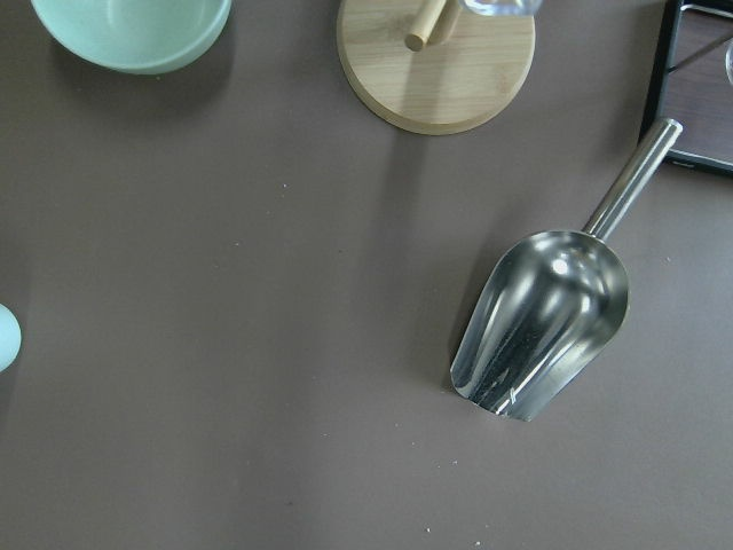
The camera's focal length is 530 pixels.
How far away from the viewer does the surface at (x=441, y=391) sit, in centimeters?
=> about 40.4 centimeters
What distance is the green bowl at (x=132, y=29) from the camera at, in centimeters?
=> about 39.1 centimeters
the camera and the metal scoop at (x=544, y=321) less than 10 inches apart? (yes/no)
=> no
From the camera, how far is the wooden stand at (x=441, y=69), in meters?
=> about 0.394 meters
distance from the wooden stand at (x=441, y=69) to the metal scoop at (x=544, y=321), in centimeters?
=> about 20.1 centimeters
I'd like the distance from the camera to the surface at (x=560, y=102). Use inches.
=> about 16.1 inches
